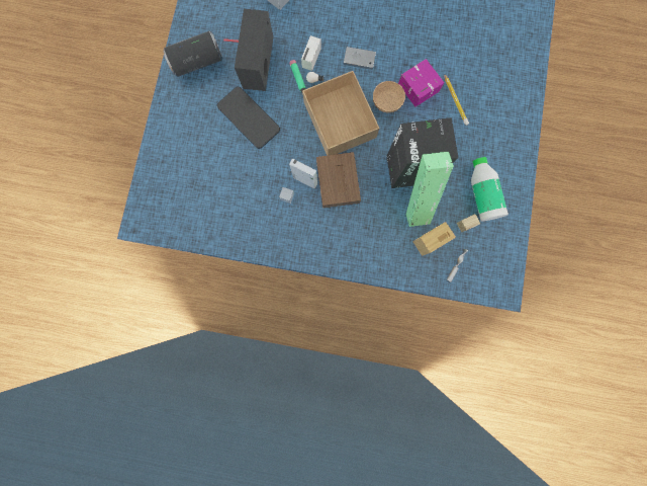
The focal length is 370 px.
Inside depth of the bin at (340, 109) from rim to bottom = 2.0 inches
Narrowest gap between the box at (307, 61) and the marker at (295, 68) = 0.4 inches
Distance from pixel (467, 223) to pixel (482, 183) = 3.6 inches
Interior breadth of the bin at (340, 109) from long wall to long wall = 4.8 inches
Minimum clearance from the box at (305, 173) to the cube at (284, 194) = 1.2 inches
